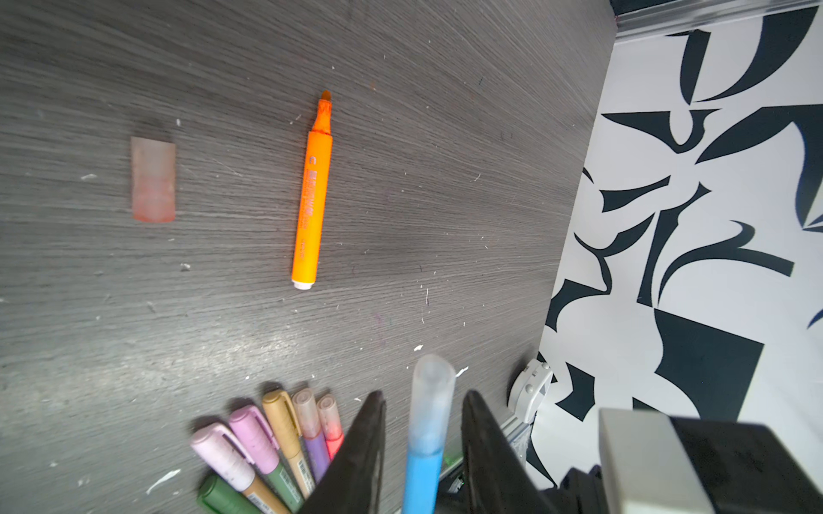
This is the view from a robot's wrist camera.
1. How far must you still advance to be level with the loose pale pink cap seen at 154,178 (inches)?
2.8 in
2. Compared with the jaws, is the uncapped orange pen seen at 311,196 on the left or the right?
left
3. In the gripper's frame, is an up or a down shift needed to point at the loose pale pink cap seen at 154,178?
up
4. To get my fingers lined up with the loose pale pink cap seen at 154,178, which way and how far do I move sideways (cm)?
left 12.2 cm
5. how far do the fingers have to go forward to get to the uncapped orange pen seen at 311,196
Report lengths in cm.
12.0 cm
